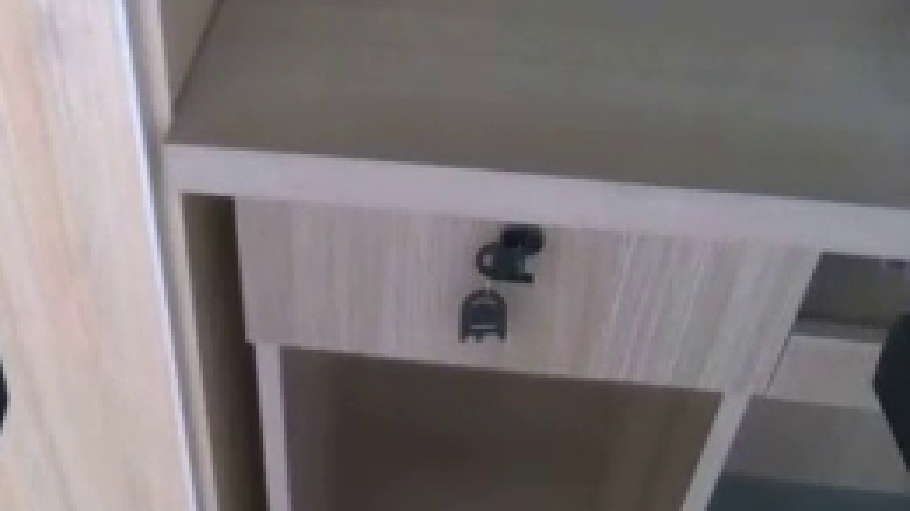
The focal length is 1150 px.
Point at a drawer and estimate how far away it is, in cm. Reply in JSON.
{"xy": [659, 309], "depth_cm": 60.4}
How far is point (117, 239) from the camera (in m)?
0.605
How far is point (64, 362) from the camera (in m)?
0.690
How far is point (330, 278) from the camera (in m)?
0.622
